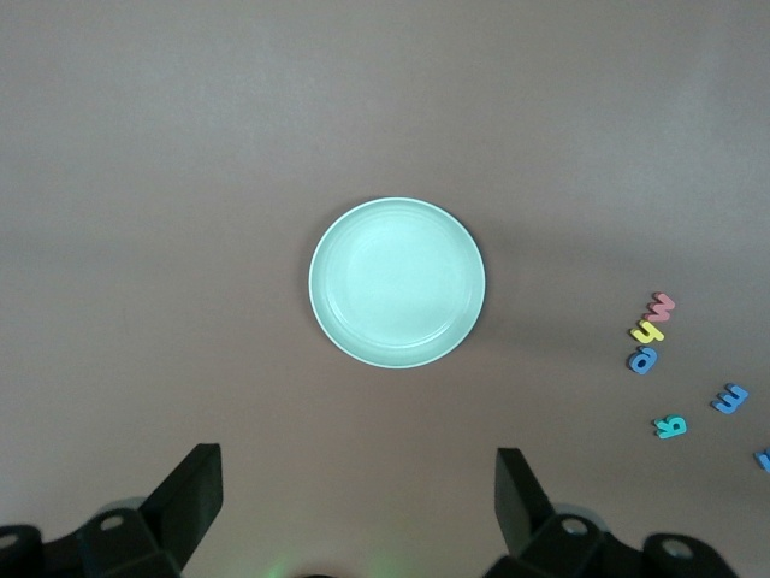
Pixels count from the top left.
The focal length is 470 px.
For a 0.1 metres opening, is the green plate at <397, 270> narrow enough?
No
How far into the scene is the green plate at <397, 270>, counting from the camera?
It's roughly 546 millimetres from the lens.
